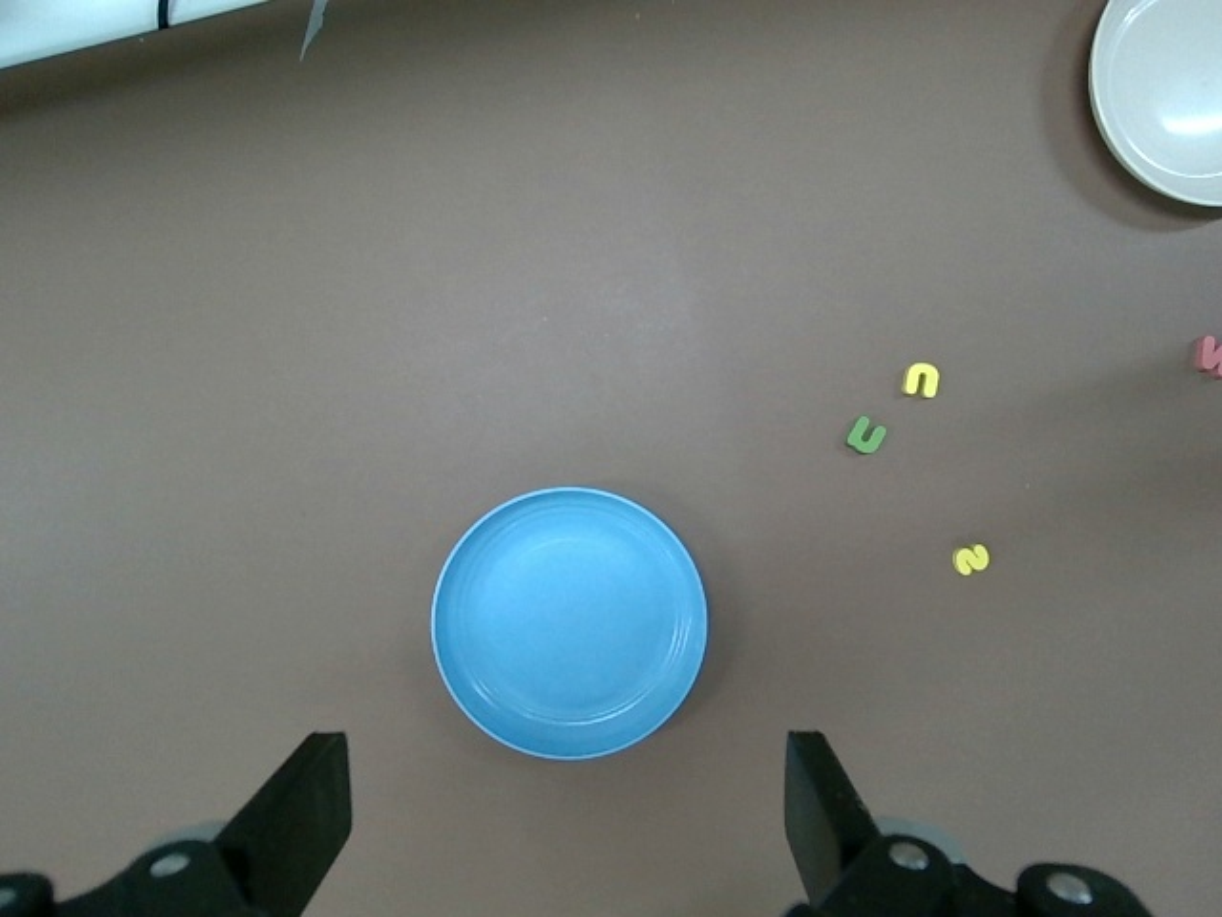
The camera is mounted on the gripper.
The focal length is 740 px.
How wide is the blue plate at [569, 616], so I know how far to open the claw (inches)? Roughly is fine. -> Approx. 8 inches.
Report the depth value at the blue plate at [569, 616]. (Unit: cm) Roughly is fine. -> Approx. 55 centimeters.
